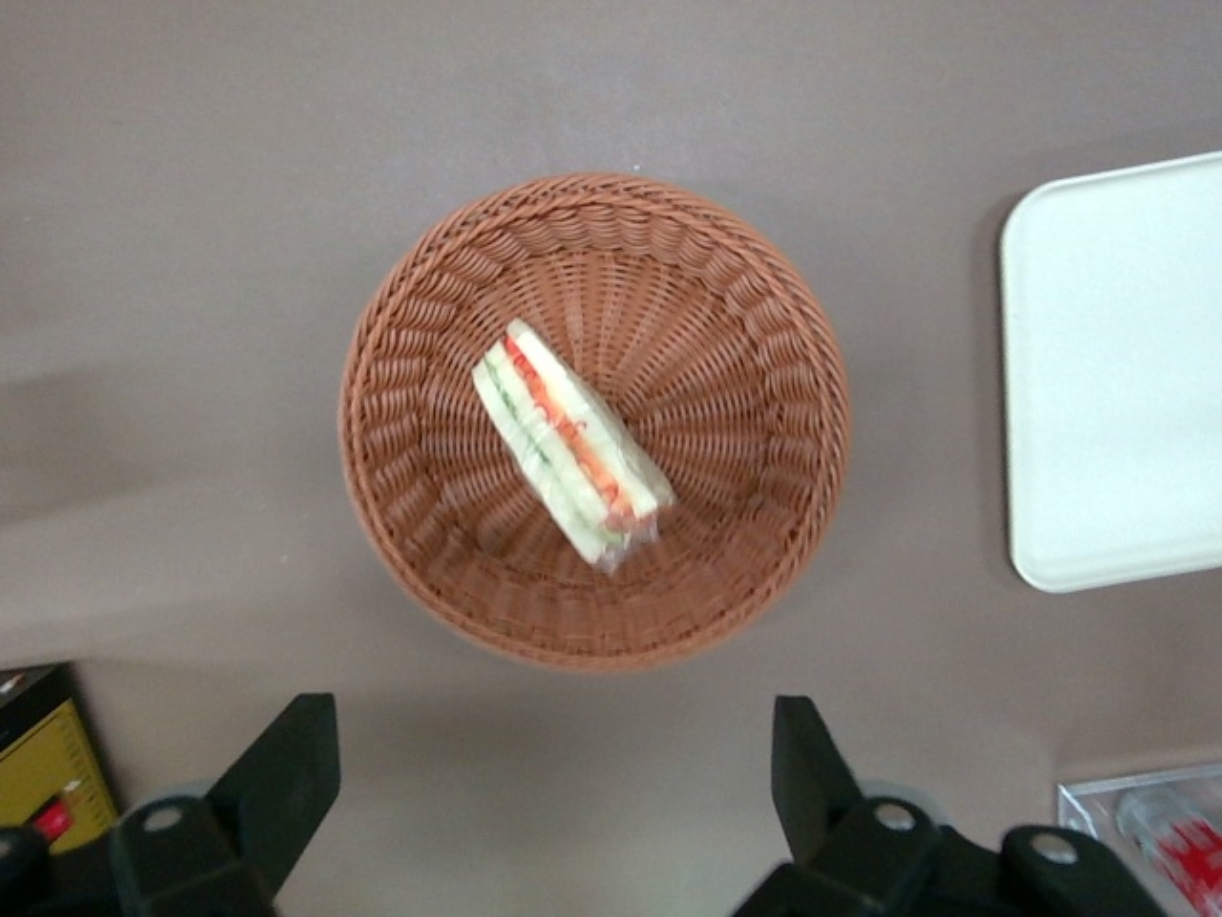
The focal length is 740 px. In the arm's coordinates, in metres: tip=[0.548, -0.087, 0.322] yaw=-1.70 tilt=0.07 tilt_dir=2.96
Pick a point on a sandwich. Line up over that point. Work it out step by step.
Sandwich: at (571, 469)
Going straight down, the gripper lands at: (590, 473)
Offset right in the image ≈ -0.010 m
Offset up in the image ≈ 0.001 m
Image right, in the arm's axes = (cos(yaw), sin(yaw)) = (cos(-1.70), sin(-1.70)) = (-0.129, -0.992)
Image up, in the arm's axes = (-sin(yaw), cos(yaw)) = (0.992, -0.129)
Move = offset right · image right + offset up · image up = -0.010 · (-0.129, -0.992) + 0.001 · (0.992, -0.129) = (0.002, 0.010) m
New position = tip + move = (0.548, -0.087) + (0.002, 0.010) = (0.550, -0.077) m
Length of the move = √(0.002² + 0.010²) = 0.010 m
Lined up before the move (within 0.02 m)? 0.010 < 0.02, so yes
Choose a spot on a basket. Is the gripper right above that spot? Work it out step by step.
Basket: at (774, 383)
Going straight down, the gripper lands at: (590, 473)
Offset right in the image ≈ 0.110 m
Offset up in the image ≈ 0.033 m
Image right, in the arm's axes = (cos(yaw), sin(yaw)) = (cos(-1.70), sin(-1.70)) = (-0.129, -0.992)
Image up, in the arm's axes = (-sin(yaw), cos(yaw)) = (0.992, -0.129)
Move = offset right · image right + offset up · image up = 0.110 · (-0.129, -0.992) + 0.033 · (0.992, -0.129) = (0.019, -0.113) m
New position = tip + move = (0.548, -0.087) + (0.019, -0.113) = (0.567, -0.200) m
Length of the move = √(0.019² + (-0.113)²) = 0.115 m
Lined up (within 0.02 m)? 0.115 ≥ 0.02, so no
